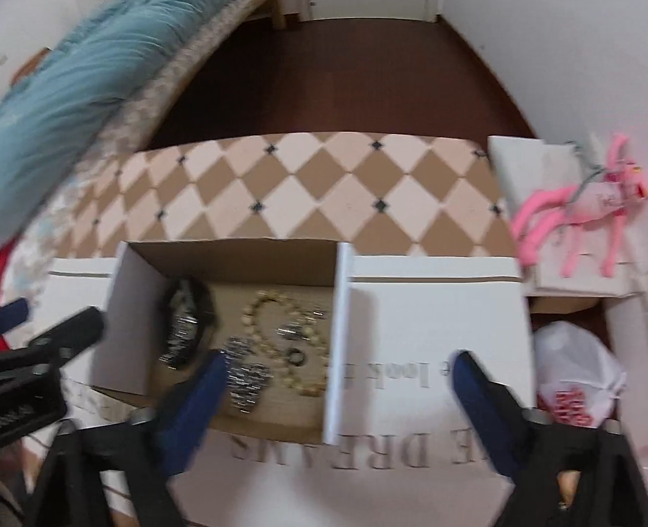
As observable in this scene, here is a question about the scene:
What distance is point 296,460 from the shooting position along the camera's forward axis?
7.41 inches

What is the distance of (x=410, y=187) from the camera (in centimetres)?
28.5

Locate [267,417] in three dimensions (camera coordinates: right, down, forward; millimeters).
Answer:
(-44, 116, 205)

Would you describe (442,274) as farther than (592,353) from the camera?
No

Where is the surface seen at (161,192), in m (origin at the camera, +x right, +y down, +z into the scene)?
(-0.196, -0.086, 0.320)

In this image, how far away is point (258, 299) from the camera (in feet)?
0.787

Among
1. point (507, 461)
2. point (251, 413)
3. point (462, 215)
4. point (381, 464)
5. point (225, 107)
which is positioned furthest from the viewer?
point (225, 107)

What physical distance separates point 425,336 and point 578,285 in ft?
1.634

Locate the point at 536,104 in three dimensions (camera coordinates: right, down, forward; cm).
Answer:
(74.6, -57.6, 76.4)

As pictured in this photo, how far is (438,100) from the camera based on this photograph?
3.447ft

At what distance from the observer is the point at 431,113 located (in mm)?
1016

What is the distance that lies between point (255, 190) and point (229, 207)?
3.2 cm

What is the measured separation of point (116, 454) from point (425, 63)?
1.645m

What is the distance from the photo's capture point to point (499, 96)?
1.007 m

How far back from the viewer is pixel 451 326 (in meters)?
0.222

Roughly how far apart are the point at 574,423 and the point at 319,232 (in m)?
0.594

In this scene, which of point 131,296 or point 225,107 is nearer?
point 131,296

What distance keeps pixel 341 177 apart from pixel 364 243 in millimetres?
80

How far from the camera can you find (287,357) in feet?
0.727

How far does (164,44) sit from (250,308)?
0.632 meters

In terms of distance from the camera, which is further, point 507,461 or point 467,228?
point 467,228

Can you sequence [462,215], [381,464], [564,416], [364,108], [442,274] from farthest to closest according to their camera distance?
[364,108]
[564,416]
[462,215]
[442,274]
[381,464]

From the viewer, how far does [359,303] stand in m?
0.239
